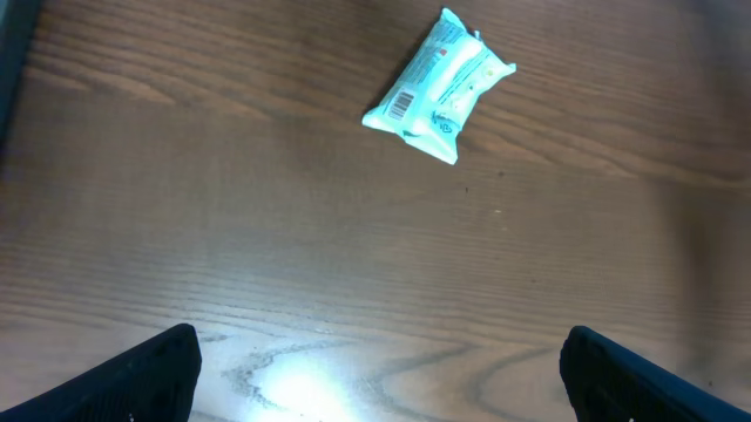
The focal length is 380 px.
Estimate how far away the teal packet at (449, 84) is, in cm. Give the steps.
Real span ~ 10.8 cm
Edges: (407, 142), (482, 39)
Apparent span = sqrt((482 - 407)**2 + (142 - 39)**2) = 127 px
Depth = focal length * real span / apparent span = 380 * 10.8 / 127 = 32.3 cm
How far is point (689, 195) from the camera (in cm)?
41.0
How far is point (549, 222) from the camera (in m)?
0.374
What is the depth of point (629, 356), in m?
0.074
